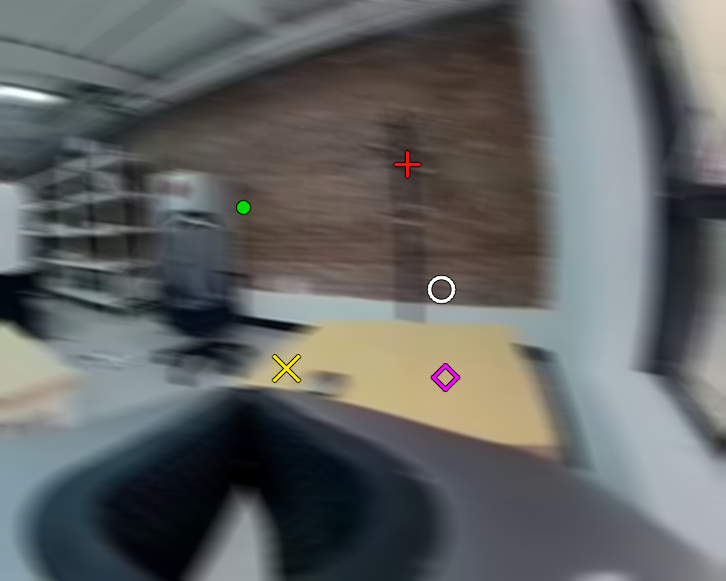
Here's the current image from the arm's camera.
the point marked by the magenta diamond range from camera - 0.8 m
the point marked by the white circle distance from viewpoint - 2.7 m
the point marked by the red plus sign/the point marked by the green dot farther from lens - the point marked by the green dot
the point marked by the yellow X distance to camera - 0.8 m
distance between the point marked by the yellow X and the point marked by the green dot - 2.6 m
